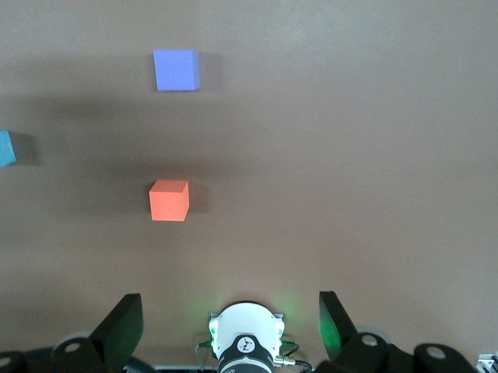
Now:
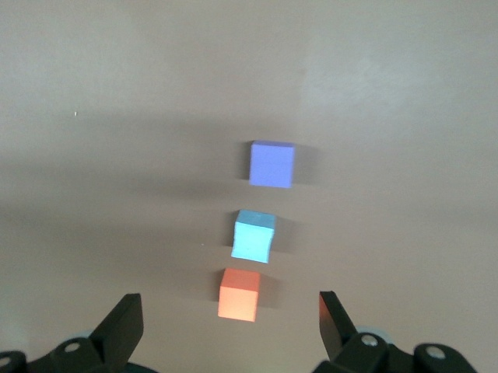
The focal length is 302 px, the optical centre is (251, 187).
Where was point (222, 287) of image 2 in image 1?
[152, 192]
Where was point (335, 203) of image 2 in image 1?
[244, 107]
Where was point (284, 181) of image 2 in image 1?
[189, 83]
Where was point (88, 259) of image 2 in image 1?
[27, 185]
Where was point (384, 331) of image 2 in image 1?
[302, 221]
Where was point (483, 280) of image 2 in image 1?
[378, 166]
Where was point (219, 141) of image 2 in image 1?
[130, 55]
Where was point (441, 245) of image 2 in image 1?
[340, 137]
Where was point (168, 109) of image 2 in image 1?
[75, 27]
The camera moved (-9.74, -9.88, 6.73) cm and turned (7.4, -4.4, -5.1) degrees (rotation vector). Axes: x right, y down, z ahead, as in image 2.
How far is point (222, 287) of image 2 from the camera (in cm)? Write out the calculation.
Match in image 1: (152, 192)
Lens distortion: small
With the camera's turn undone = (152, 192) rotated by (-7.4, 4.4, 5.1) degrees = (175, 223)
Disparity in y = 223 - 287 = -64 px
Pixels from centre = 223 - 187 = 36 px
Depth = (focal length * move down - pixels from centre * move ahead) / disparity = (302 * (-9.88) - 36 * 6.73) / (-64) = (-2983.76 - 242.28) / (-64) = -3226.04 / (-64) = 50.4 cm
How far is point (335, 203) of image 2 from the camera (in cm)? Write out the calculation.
Match in image 1: (244, 107)
Lens distortion: small
With the camera's turn undone = (244, 107) rotated by (-7.4, 4.4, 5.1) degrees = (272, 148)
Disparity in x = 272 - 335 = -63 px
Pixels from centre = 272 - 251 = 21 px
Depth = (focal length * move right - pixels from centre * move ahead) / disparity = (302 * (-9.74) - 21 * 6.73) / (-63) = (-2941.48 - 141.33) / (-63) = -3082.81 / (-63) = 48.9 cm
